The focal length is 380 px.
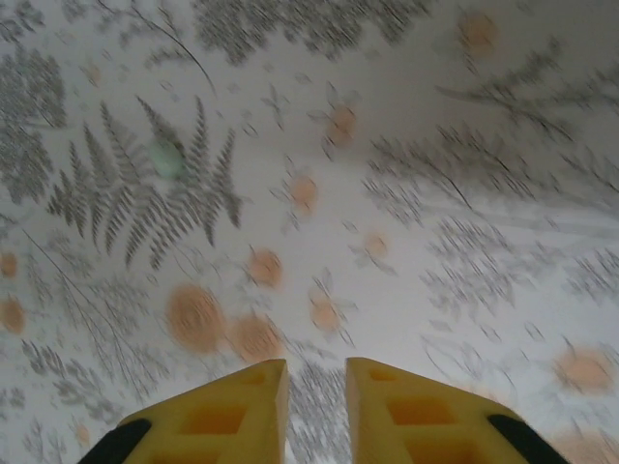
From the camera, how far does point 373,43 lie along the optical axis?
6.27 inches

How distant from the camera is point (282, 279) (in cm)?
18.7

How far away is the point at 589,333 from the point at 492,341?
0.03m

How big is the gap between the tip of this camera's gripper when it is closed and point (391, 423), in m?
0.03

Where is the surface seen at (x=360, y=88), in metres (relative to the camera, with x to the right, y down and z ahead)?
(0.021, -0.062, 0.163)

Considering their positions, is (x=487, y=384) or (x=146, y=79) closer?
(x=487, y=384)

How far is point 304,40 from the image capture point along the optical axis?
17.2 cm

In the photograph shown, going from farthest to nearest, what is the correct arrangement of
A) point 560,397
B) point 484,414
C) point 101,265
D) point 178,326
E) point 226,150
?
point 101,265, point 178,326, point 226,150, point 560,397, point 484,414

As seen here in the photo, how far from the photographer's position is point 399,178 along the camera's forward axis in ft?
0.53

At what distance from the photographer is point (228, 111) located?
7.52 inches

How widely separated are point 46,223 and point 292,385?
203 mm

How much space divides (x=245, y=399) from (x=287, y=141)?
0.431 feet

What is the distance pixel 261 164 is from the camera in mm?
186

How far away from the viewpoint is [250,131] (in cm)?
18.7

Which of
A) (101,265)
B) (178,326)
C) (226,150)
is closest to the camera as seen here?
(226,150)

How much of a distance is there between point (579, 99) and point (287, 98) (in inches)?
4.59

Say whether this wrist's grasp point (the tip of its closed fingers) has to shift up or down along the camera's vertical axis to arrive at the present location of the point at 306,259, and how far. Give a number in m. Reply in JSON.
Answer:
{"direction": "up", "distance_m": 0.022}

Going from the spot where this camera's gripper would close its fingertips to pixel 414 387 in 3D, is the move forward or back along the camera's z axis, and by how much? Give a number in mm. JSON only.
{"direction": "back", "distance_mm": 20}

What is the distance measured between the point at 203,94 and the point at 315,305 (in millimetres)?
123

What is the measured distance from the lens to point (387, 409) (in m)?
0.07

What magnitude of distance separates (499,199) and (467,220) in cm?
1.4

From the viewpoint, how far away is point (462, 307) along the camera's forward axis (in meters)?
0.15

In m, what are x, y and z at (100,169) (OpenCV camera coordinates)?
(-0.131, -0.038, 0.232)

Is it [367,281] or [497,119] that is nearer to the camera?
[497,119]

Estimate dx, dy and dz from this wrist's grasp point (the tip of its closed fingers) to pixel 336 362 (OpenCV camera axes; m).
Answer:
(0.010, 0.026, 0.086)

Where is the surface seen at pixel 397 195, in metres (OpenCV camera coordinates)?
(0.036, -0.015, 0.161)
